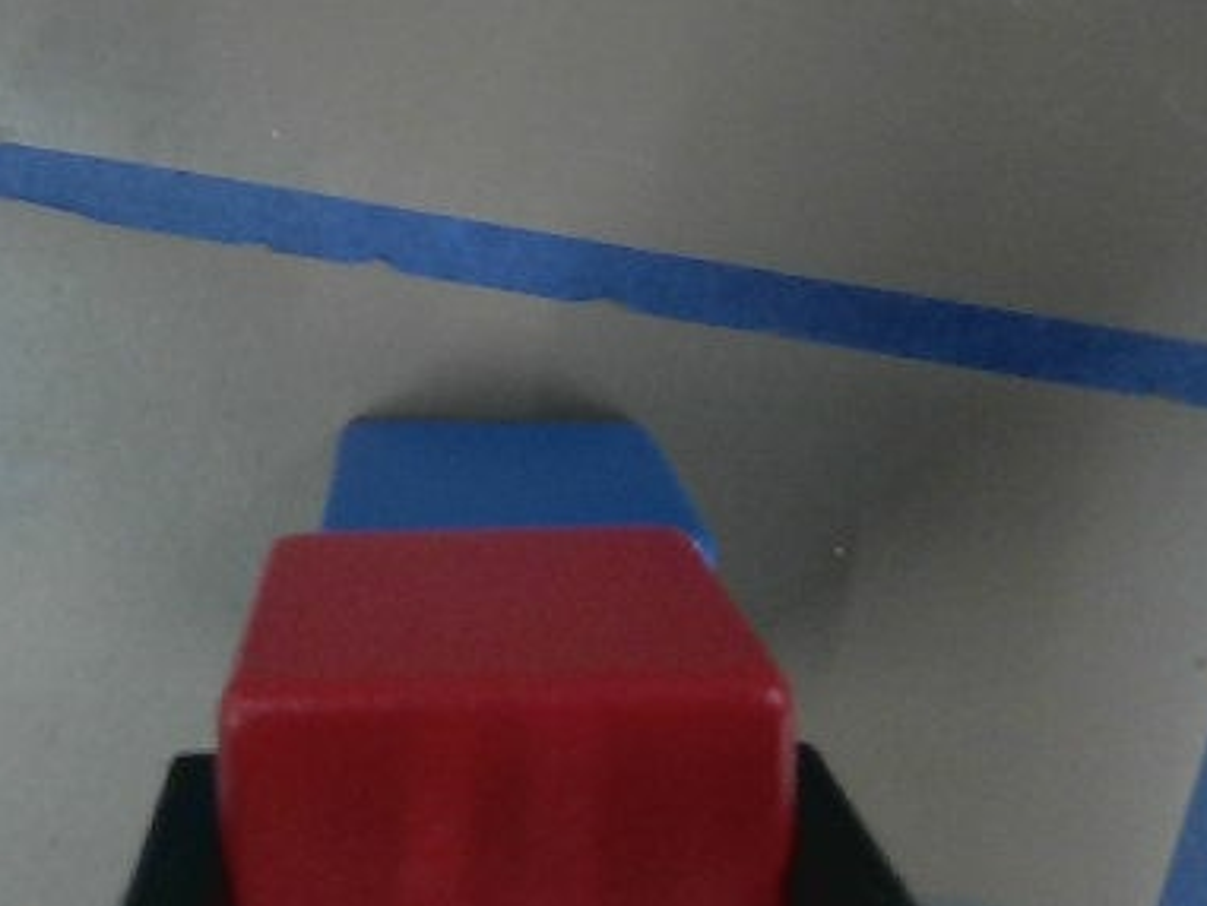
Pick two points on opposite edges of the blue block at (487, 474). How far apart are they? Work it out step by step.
True size: about 5.0 cm
Opposite edges: (335, 460), (688, 494)
Size in the image = sqrt((688 - 335)^2 + (494 - 460)^2) = 355 px
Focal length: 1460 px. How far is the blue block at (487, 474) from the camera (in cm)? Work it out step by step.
Depth = focal length * true size / size in the image = 1460 * 5.0 / 355 = 20.6 cm
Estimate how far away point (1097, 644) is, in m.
0.234
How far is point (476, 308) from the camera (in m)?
0.226
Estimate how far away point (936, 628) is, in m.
0.234
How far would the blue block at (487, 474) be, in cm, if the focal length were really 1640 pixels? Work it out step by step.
Depth = focal length * true size / size in the image = 1640 * 5.0 / 355 = 23.1 cm
